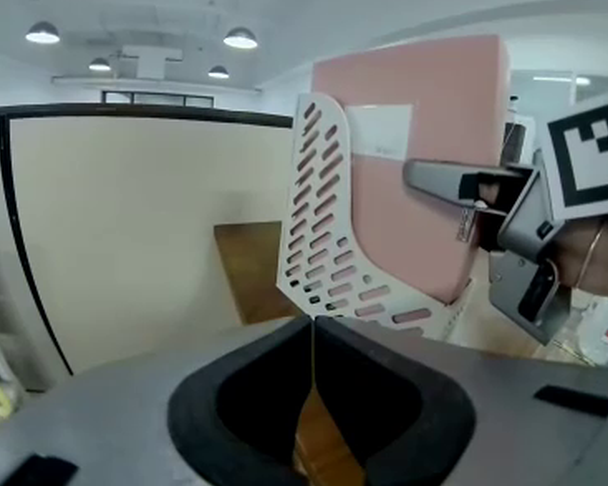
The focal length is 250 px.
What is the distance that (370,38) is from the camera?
227.0cm

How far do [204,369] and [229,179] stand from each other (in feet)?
1.878

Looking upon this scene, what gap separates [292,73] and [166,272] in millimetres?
4716

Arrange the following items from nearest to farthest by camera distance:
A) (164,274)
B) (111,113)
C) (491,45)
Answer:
(491,45), (111,113), (164,274)

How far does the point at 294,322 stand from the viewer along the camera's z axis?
0.345 feet

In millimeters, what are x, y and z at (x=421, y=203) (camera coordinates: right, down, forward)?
(108, -34, 213)

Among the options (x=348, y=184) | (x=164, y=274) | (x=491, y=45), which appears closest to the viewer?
(x=491, y=45)

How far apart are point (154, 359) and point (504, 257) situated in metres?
0.212

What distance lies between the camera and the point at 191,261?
2.053 feet

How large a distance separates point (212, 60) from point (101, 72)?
2.655 m

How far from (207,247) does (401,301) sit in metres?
0.519

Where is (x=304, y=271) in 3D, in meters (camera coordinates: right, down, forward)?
(0.000, 0.040, 0.352)

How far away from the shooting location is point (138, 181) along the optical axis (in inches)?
19.26

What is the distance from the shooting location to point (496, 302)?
0.536 ft

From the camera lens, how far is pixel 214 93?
15.815 feet

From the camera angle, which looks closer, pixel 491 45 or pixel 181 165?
pixel 491 45

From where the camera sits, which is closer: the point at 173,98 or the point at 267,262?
the point at 267,262

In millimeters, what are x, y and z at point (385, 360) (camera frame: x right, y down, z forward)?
(25, 38, 76)

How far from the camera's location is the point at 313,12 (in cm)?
282.3

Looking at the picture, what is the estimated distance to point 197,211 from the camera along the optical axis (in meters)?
0.582

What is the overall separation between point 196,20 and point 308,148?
16.765ft

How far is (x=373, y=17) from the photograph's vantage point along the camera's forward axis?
210.3cm
